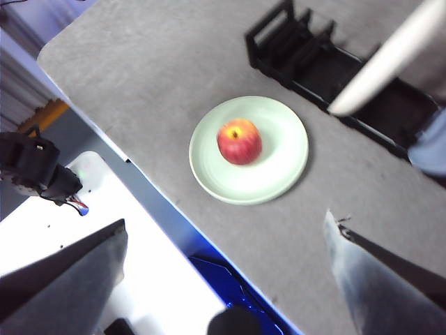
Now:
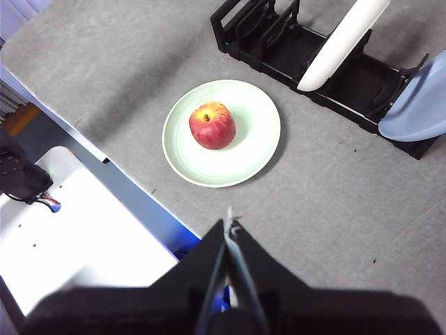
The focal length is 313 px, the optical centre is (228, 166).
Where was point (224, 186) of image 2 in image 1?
[247, 202]
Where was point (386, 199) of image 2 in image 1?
[412, 229]
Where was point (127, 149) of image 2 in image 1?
[155, 158]
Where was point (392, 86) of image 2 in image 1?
[425, 113]
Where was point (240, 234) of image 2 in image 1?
on the gripper
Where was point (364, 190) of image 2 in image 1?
[390, 217]
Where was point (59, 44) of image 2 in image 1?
[95, 50]
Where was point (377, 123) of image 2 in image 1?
[406, 149]
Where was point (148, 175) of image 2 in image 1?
[173, 185]
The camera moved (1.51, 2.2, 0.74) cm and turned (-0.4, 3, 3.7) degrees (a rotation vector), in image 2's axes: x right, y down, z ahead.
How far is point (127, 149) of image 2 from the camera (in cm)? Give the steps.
Match in image 1: (155, 158)
Lens distortion: small
Without the rotation = (155, 158) rotated by (0.4, -3, -3.7) degrees = (137, 161)
Parallax in y = 161 - 149 = 12 px
Pixels from centre = 161 - 166 = -5 px
Depth = (focal length * move down - pixels from centre * move ahead) / parallax = (313 * 2.2 - (-5) * 0.74) / 12 = (688.6 - (-3.7)) / 12 = 692.3 / 12 = 57.7 cm
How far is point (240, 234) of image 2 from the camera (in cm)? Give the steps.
Match in image 1: it moves with the camera, so can't triangulate
Depth by eye ~ 11.3 cm
